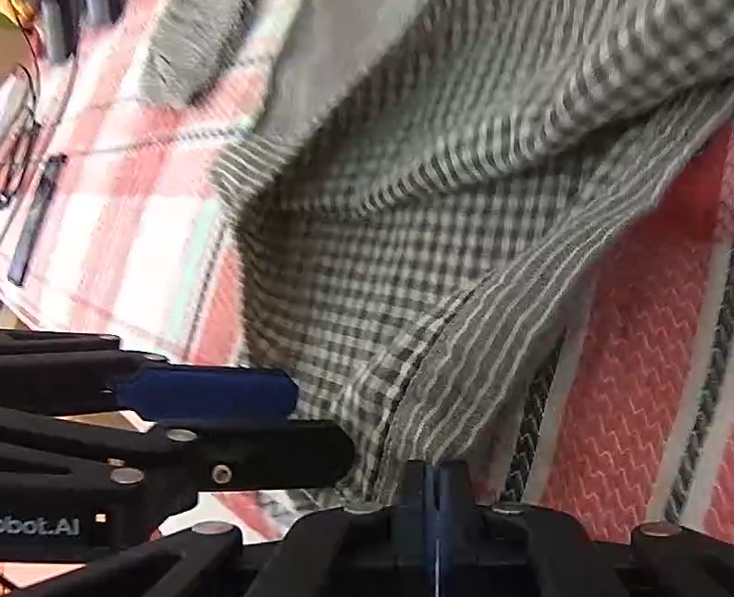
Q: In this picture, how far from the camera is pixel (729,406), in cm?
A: About 14.3 cm.
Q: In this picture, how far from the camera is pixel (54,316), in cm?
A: About 54.2 cm.
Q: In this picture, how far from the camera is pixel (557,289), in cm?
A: About 16.2 cm.
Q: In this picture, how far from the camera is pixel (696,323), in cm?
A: About 15.6 cm.
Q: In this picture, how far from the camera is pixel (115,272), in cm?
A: About 46.2 cm.
